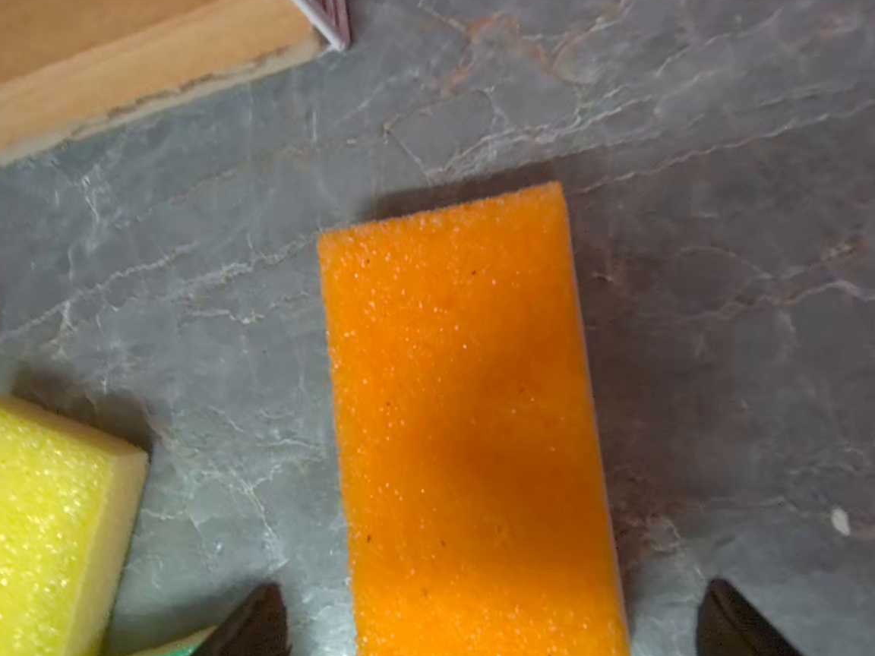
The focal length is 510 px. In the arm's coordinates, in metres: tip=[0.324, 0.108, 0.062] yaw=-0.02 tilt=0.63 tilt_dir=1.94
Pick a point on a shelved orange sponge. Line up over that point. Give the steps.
Shelved orange sponge: at (484, 569)
Spot straight below the gripper: (513, 558)
Offset right in the picture ~ -0.008 m
Offset up in the picture ~ -0.003 m
Picture right, in the arm's axes = (cos(yaw), sin(yaw)) = (cos(-0.02), sin(-0.02)) = (1.000, -0.020)
Picture up, in the arm's axes = (-sin(yaw), cos(yaw)) = (0.020, 1.000)
Move = offset right * picture right + offset up * picture up = -0.008 * (1.000, -0.020) + (-0.003) * (0.020, 1.000) = (-0.008, -0.003) m
Target = tip + move = (0.324, 0.108) + (-0.008, -0.003) = (0.316, 0.105) m
Distance to move = sqrt((-0.008)**2 + (-0.003)**2) = 0.009 m
Lined up to begin with (within 0.02 m)? 0.009 < 0.02, so yes
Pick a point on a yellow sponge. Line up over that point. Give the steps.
Yellow sponge: at (23, 506)
Spot straight below the gripper: (513, 558)
Offset right in the picture ~ -0.151 m
Offset up in the picture ~ 0.005 m
Picture right, in the arm's axes = (cos(yaw), sin(yaw)) = (cos(-0.02), sin(-0.02)) = (1.000, -0.020)
Picture up, in the arm's axes = (-sin(yaw), cos(yaw)) = (0.020, 1.000)
Move = offset right * picture right + offset up * picture up = -0.151 * (1.000, -0.020) + 0.005 * (0.020, 1.000) = (-0.151, 0.008) m
Target = tip + move = (0.324, 0.108) + (-0.151, 0.008) = (0.173, 0.116) m
Distance to move = sqrt((-0.151)**2 + 0.008**2) = 0.151 m
Lined up to begin with (within 0.02 m)? 0.151 >= 0.02, so no
